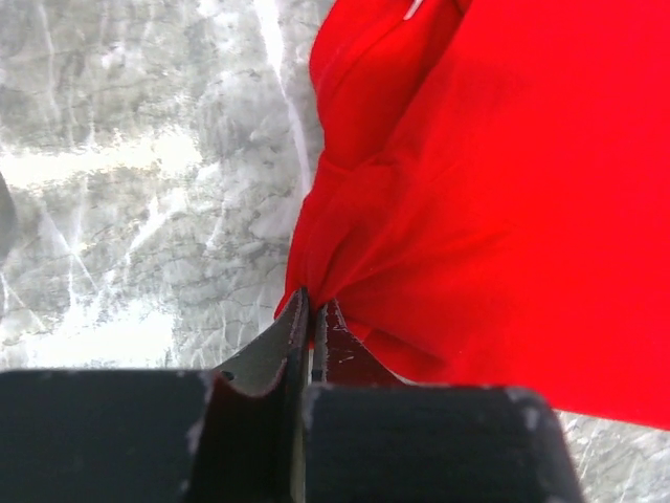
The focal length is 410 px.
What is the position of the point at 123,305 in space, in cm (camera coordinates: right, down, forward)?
(-7.5, 1.8, 14.6)

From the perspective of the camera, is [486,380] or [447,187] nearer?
[447,187]

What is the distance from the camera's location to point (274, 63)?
0.138 meters

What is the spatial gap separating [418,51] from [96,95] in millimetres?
110

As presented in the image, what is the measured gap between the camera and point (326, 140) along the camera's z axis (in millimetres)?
147

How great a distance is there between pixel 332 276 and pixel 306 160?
1.68 inches

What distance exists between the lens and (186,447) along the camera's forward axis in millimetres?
32

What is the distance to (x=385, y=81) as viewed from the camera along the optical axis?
14.7 centimetres

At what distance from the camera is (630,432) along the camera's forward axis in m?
0.216

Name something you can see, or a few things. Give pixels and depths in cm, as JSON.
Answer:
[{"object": "red cloth", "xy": [503, 189], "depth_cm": 16.7}]

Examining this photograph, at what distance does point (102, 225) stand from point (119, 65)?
0.052 m

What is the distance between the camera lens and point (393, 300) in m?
0.168

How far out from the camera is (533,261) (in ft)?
0.586

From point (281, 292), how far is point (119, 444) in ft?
0.417

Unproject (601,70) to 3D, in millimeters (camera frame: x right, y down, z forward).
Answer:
(105, -72, 159)

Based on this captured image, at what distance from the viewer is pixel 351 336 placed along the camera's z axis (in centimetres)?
10.2

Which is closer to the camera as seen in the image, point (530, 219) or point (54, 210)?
point (54, 210)
